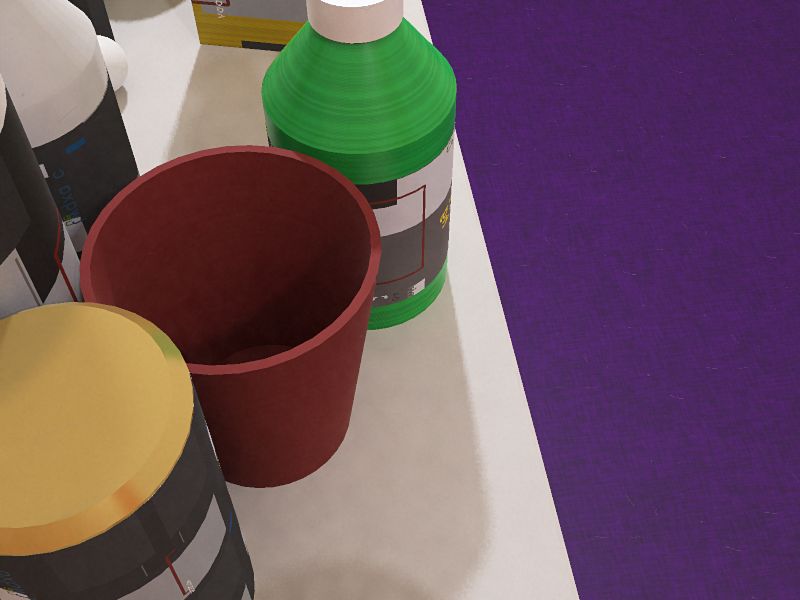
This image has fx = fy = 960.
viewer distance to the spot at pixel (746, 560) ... 44 inches
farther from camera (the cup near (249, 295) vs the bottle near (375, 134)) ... the cup
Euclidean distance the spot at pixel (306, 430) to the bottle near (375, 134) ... 4 inches
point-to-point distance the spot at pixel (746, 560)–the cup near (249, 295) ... 38 inches
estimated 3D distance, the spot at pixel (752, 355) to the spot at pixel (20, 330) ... 48 inches
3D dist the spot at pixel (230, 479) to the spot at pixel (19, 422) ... 5 inches
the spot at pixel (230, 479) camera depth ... 13 inches
